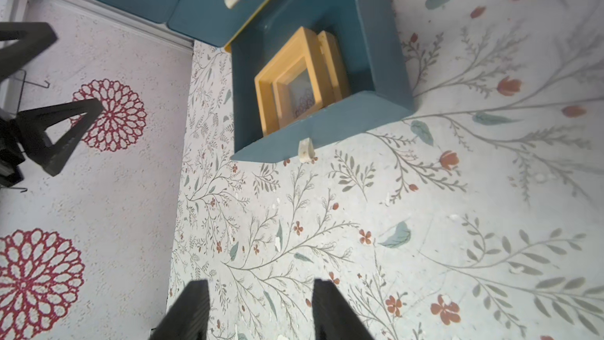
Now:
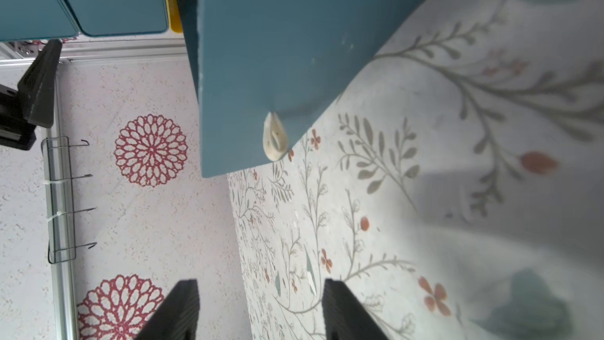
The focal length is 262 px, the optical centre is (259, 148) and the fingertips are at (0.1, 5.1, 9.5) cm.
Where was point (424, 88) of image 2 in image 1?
[384, 153]
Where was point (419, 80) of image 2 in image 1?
[383, 149]
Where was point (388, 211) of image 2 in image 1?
[352, 200]
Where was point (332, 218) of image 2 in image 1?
[312, 203]
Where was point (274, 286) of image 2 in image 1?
[227, 254]
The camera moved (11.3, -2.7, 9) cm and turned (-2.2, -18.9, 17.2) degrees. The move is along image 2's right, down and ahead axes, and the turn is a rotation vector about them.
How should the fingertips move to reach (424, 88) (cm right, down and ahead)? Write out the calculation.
In image 1: (384, 153)
Lens distortion: small
Without the rotation = (384, 153) rotated by (2.2, 18.9, -17.2) degrees = (507, 81)
Disparity in x = 507 - 424 = 83 px
Pixels from centre = 507 - 259 = 248 px
Depth = (focal length * move right - pixels from centre * move ahead) / disparity = (262 * 11.3 - 248 * 9) / 83 = (2960.6 - 2232) / 83 = 728.6 / 83 = 8.8 cm
Right of the camera = (x - centre x) * depth / focal length = (424 - 259) * 8.8 / 262 = 5.5 cm
Down from the camera = (y - centre y) * depth / focal length = (88 - 148) * 8.8 / 262 = -2.0 cm
Offset = (right, down, depth) - fingertips = (5.5, -2.0, 8.8) - (0.1, 5.1, 9.5) = (5.4, -7.1, -0.7) cm
Between the fingers? no
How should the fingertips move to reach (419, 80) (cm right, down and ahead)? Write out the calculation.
In image 1: (383, 149)
Lens distortion: small
Without the rotation = (383, 149) rotated by (2.2, 18.9, -17.2) degrees = (504, 76)
Disparity in x = 504 - 419 = 85 px
Pixels from centre = 504 - 259 = 245 px
Depth = (focal length * move right - pixels from centre * move ahead) / disparity = (262 * 11.3 - 245 * 9) / 85 = (2960.6 - 2205) / 85 = 755.6 / 85 = 8.9 cm
Right of the camera = (x - centre x) * depth / focal length = (419 - 259) * 8.9 / 262 = 5.4 cm
Down from the camera = (y - centre y) * depth / focal length = (80 - 148) * 8.9 / 262 = -2.3 cm
Offset = (right, down, depth) - fingertips = (5.4, -2.3, 8.9) - (0.1, 5.1, 9.5) = (5.3, -7.4, -0.6) cm
Between the fingers? no
